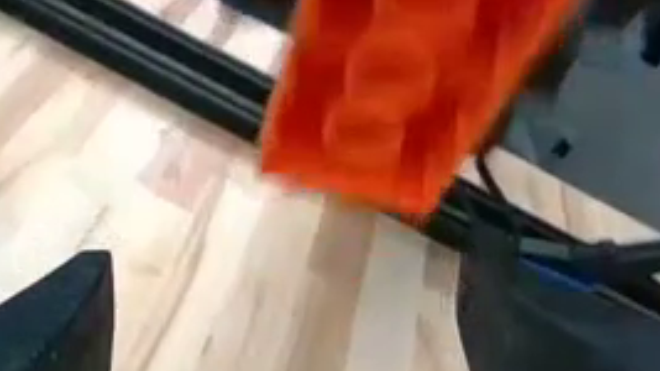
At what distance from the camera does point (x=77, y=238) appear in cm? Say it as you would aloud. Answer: Forty-nine centimetres
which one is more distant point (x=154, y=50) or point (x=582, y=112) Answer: Point (x=582, y=112)
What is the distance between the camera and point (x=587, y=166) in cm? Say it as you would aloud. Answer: Two hundred sixty-seven centimetres
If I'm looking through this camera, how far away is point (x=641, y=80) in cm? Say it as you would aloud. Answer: Three hundred fifty centimetres
